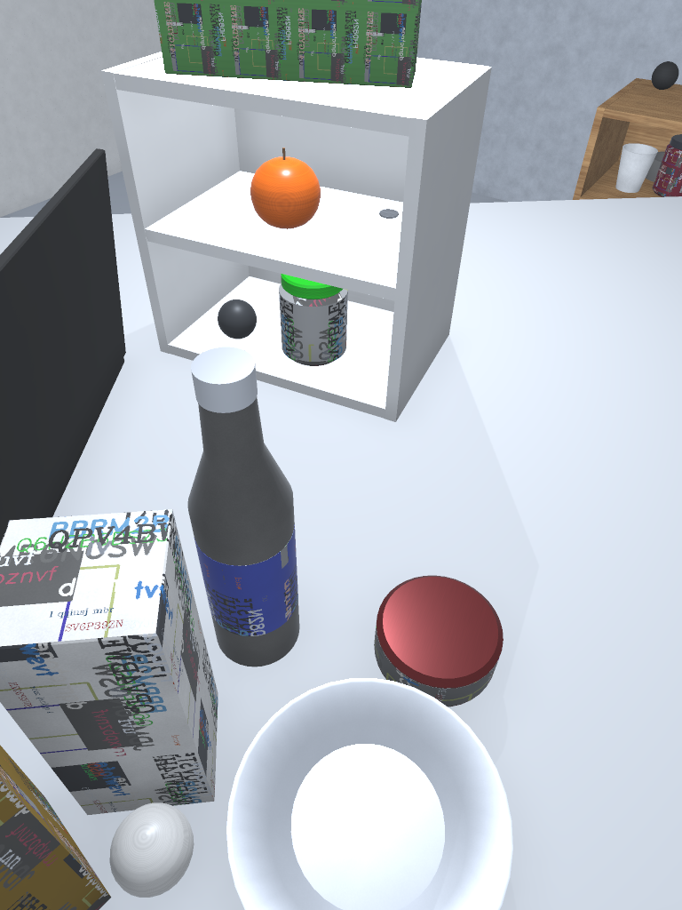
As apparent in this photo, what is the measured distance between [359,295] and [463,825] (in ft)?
1.88

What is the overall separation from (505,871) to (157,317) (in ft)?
1.89

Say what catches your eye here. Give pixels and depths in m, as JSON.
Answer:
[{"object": "ball", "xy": [237, 319], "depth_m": 0.676}, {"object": "bottle", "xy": [242, 516], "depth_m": 0.334}]

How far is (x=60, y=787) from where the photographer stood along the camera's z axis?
1.232 ft

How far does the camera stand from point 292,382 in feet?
2.14

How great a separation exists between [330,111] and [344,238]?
0.14 m

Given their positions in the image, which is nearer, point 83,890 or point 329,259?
point 83,890

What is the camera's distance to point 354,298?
76.6 cm

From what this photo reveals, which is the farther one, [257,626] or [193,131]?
[193,131]

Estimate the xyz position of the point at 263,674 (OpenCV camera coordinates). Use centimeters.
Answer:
(-5.3, 15.0, 43.0)

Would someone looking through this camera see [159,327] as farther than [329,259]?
Yes

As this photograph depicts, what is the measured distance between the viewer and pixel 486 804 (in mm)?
358

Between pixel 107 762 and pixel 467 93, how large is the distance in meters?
0.54

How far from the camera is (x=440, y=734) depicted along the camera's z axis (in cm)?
38.7

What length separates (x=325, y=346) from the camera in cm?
65.0

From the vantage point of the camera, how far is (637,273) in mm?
865

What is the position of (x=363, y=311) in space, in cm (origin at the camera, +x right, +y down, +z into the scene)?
(2.7, -17.2, 75.5)

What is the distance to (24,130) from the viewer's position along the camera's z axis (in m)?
3.12
